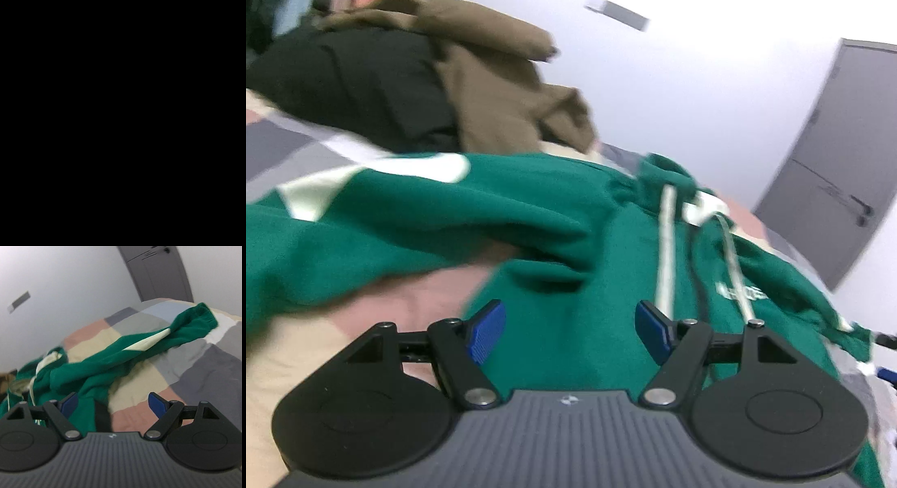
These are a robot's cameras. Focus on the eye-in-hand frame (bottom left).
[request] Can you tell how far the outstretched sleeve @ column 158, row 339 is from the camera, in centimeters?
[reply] About 31.8 centimeters.
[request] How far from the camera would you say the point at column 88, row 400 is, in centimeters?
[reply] About 25.9 centimeters.
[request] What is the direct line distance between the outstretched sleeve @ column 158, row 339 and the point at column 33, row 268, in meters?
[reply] About 1.714 meters.
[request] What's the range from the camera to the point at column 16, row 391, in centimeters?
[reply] About 40.1 centimeters.
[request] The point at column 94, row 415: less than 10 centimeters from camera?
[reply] No.
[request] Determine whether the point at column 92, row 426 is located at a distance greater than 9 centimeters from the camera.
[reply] Yes.
